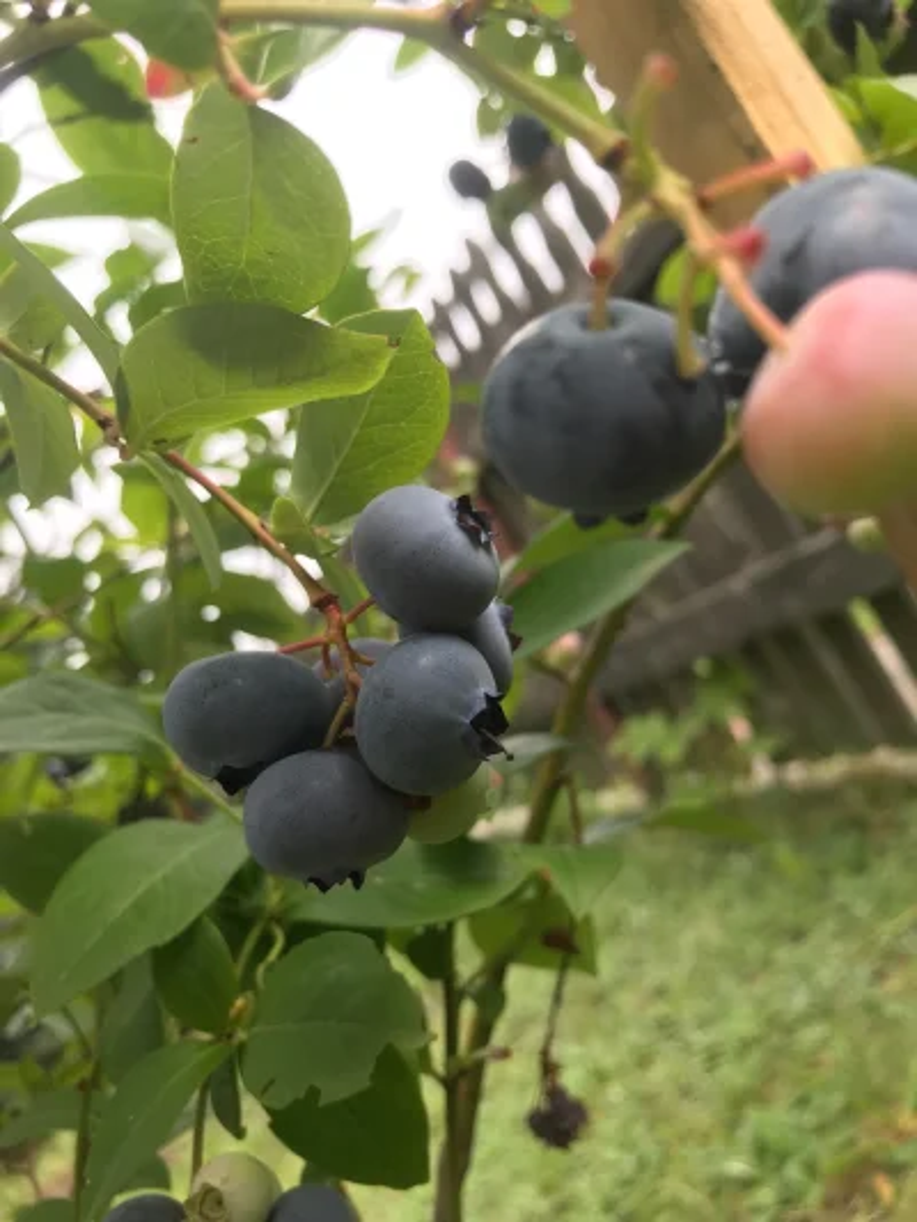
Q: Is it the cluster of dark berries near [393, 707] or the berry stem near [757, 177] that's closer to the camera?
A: The berry stem
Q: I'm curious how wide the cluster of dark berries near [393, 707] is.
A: Approximately 37 mm
